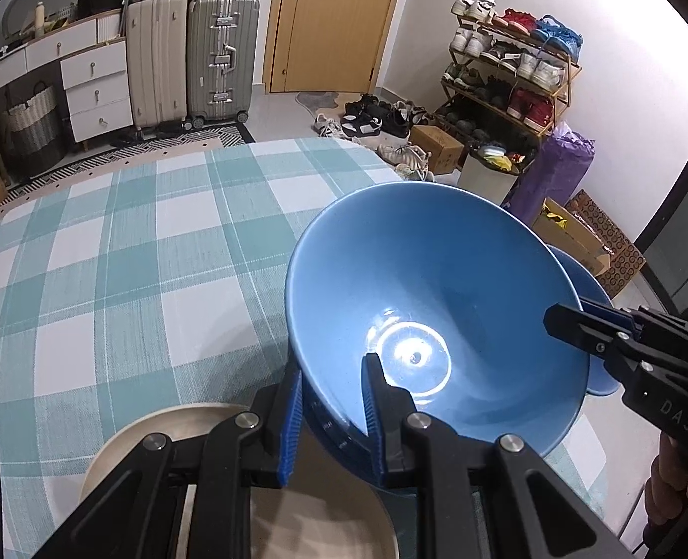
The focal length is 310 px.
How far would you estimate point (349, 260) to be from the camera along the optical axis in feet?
0.651

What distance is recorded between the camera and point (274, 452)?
6.6 cm

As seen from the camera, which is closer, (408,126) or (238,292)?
(238,292)

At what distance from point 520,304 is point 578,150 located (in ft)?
4.854

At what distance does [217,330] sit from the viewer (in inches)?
11.25

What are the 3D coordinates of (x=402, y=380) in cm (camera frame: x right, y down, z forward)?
(4.4, 7.5, 21.8)

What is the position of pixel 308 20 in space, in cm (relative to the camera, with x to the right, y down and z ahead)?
(-26.9, -213.2, 184.0)

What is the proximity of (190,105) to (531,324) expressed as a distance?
6.745ft

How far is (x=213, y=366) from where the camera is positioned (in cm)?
26.1

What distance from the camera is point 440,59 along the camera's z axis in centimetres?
192.3

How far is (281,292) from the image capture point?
0.332 metres

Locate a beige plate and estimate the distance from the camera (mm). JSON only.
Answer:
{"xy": [301, 533], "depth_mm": 173}

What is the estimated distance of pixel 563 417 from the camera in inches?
5.22

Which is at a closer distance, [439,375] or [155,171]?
[439,375]

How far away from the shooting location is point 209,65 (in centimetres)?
136.6

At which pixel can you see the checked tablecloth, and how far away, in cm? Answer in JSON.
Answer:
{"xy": [117, 267], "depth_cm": 30.1}

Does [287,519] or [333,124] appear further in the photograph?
[333,124]

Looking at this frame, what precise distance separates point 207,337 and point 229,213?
191 mm

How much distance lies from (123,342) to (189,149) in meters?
1.627
